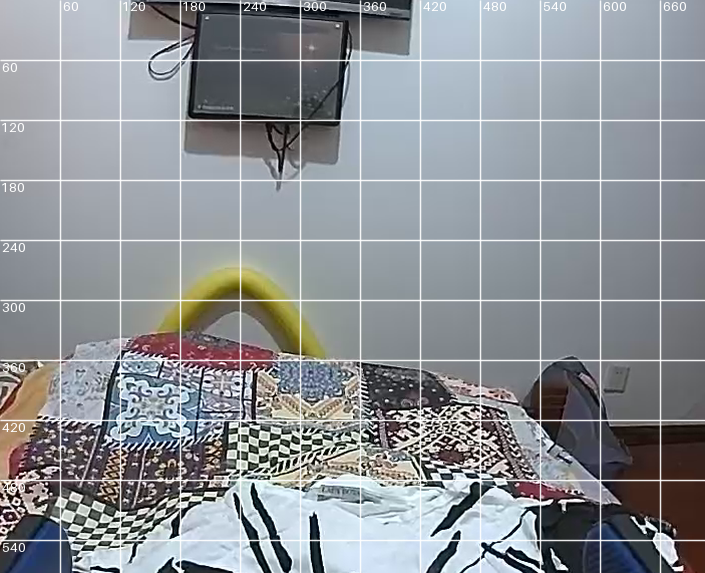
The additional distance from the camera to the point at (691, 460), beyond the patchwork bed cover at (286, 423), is 1.06 m.
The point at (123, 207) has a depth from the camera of 1.59 m.
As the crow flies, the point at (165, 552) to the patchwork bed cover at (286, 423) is 0.37 m.
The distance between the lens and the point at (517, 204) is 1.74 m.
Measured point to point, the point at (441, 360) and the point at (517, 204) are 0.52 m apart.
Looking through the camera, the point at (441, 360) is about 1.83 m away.
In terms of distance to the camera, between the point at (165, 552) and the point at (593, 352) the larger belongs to the point at (593, 352).
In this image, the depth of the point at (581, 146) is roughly 1.72 m.
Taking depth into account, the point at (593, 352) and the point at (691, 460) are 0.58 m apart.
